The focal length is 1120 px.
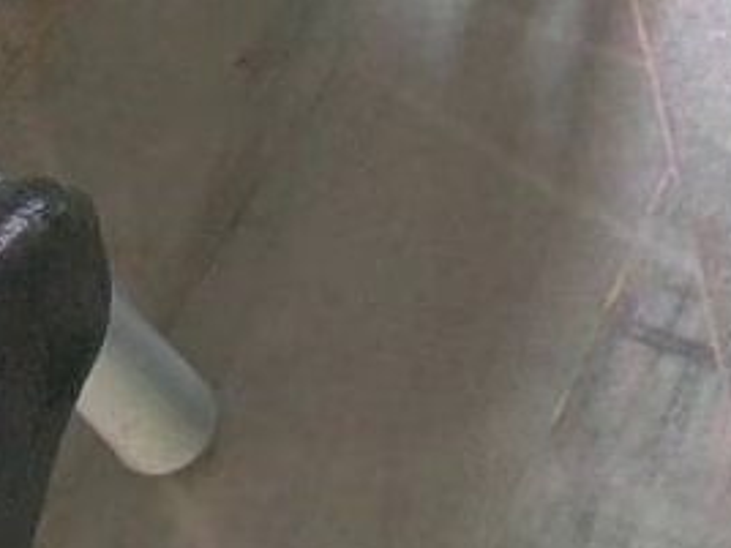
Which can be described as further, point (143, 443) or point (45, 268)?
point (143, 443)

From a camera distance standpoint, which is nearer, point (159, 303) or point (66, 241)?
point (66, 241)

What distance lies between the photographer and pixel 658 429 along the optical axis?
0.756 metres

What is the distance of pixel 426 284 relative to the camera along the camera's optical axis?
837 millimetres

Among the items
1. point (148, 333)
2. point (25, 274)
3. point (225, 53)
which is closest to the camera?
point (25, 274)

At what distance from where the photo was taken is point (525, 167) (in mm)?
853

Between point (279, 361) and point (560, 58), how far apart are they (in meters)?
0.331

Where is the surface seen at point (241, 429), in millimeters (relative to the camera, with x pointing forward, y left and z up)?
(829, 93, -114)

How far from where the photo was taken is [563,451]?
30.31 inches

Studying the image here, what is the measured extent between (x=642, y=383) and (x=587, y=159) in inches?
7.12

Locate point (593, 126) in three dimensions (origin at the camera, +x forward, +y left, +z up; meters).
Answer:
(0.851, -0.178, 0.116)

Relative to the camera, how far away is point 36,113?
983mm

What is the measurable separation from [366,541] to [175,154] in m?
0.361

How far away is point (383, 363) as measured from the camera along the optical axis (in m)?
0.823

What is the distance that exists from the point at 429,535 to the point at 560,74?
0.373 metres

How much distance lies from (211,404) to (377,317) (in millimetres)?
140

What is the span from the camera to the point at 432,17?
92.4cm

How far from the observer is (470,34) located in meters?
0.909

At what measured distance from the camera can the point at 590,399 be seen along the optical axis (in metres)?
0.778

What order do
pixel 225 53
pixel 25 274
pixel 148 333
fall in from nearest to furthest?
pixel 25 274 < pixel 148 333 < pixel 225 53

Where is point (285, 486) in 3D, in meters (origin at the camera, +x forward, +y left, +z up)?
(0.808, 0.059, -0.152)

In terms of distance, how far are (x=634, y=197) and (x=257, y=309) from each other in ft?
0.987

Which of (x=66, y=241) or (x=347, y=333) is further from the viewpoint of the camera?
(x=347, y=333)
